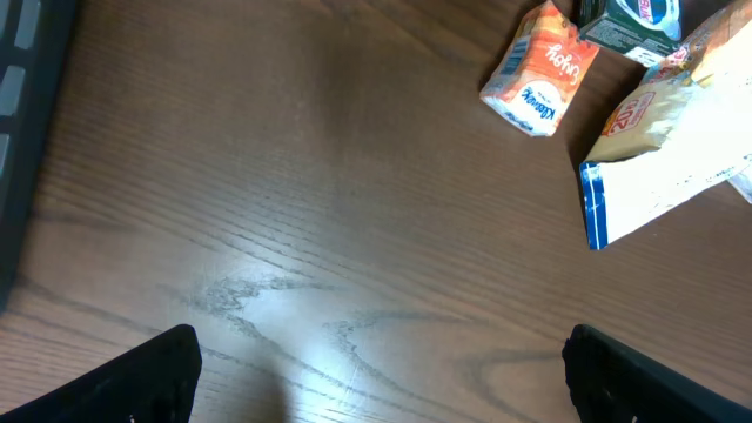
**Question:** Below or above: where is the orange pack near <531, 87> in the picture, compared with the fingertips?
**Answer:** Above.

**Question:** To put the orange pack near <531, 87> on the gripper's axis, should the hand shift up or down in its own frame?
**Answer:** Up.

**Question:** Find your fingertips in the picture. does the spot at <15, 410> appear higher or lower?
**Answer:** Lower.

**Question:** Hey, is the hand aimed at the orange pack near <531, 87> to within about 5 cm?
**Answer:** No.

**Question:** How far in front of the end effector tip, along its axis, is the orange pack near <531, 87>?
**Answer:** 7.3 in.

